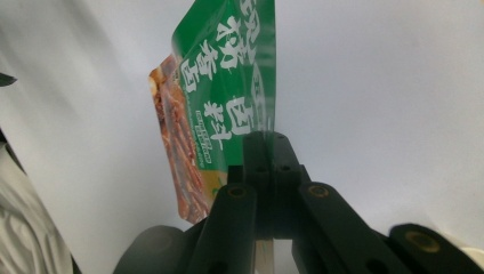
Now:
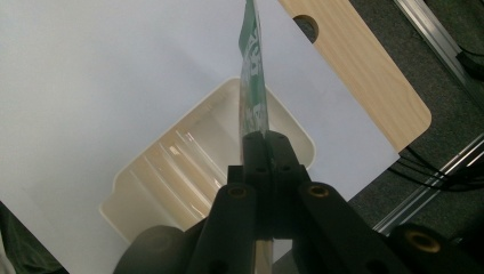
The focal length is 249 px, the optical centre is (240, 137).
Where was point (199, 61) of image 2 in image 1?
[382, 178]
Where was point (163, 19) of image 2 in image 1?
[346, 111]
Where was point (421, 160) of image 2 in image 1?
out of view
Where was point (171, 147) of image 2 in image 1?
out of view
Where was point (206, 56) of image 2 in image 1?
[394, 174]
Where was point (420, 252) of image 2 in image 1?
on the gripper
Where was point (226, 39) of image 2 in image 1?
[432, 157]
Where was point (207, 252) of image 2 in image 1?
on the gripper
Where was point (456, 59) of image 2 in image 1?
out of view
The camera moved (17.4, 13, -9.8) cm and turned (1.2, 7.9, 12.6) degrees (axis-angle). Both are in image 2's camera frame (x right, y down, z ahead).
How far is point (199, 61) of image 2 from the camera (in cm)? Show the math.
Match in image 1: (382, 178)
Lens distortion: small
Corrected for the turn = (382, 178) rotated by (-1.2, -7.9, -12.6) degrees = (346, 154)
Disparity in x = 346 - 199 = 147 px
Pixels from centre = 346 - 240 = 106 px
Depth = (focal length × move right - pixels from centre × move ahead) / disparity = (249 × 17.4 - 106 × (-9.8)) / 147 = (4332.6 - (-1038.8)) / 147 = 5371.4 / 147 = 36.5 cm
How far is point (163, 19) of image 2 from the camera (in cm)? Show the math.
Match in image 1: (346, 111)
Lens distortion: small
Corrected for the turn = (346, 111) rotated by (-1.2, -7.9, -12.6) degrees = (300, 100)
Disparity in x = 300 - 163 = 137 px
Pixels from centre = 300 - 240 = 60 px
Depth = (focal length × move right - pixels from centre × move ahead) / disparity = (249 × 17.4 - 60 × (-9.8)) / 137 = (4332.6 - (-588)) / 137 = 4920.6 / 137 = 35.9 cm
